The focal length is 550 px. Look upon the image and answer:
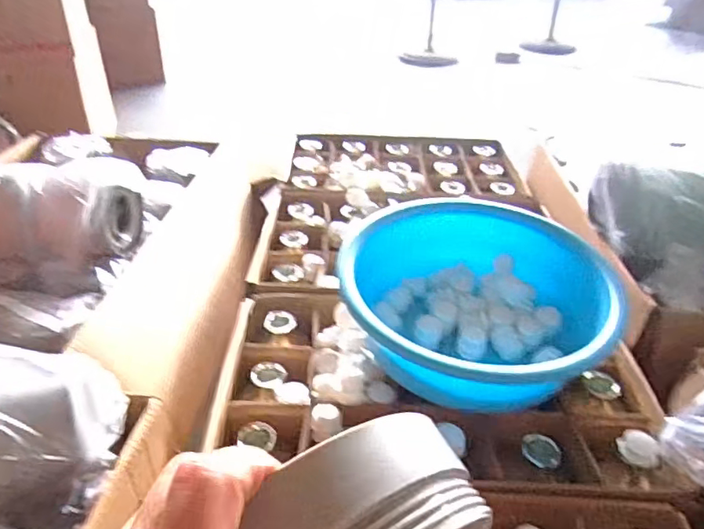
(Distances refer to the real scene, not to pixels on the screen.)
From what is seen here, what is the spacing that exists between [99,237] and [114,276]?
0.215ft

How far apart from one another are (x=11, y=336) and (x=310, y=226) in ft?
1.870

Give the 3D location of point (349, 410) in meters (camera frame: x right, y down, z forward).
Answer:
(-0.004, 0.194, 0.734)

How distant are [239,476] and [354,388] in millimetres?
591

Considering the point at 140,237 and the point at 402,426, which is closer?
the point at 402,426

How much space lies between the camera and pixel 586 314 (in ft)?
2.566

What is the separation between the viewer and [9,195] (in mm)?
835

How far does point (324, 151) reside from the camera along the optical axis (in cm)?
146.2

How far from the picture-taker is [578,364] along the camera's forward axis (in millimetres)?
675

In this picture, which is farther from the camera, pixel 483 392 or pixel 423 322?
pixel 423 322

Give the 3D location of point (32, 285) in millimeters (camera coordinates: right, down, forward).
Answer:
(-519, 34, 895)

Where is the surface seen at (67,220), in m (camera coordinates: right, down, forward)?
(-0.436, -0.068, 0.846)

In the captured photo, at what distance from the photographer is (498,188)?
129.0 cm

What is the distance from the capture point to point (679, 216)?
2.861ft

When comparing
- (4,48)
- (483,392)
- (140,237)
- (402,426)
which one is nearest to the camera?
(402,426)

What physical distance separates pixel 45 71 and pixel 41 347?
143.8 cm

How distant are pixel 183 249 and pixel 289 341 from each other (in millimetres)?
285

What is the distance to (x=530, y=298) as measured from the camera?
2.753 ft

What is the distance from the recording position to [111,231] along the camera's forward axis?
0.873 m

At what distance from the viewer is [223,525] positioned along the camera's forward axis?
0.498 feet

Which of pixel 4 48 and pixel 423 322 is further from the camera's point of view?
pixel 4 48

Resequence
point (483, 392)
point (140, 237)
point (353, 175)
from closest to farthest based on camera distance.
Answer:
1. point (483, 392)
2. point (140, 237)
3. point (353, 175)

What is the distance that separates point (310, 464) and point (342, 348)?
2.102 ft
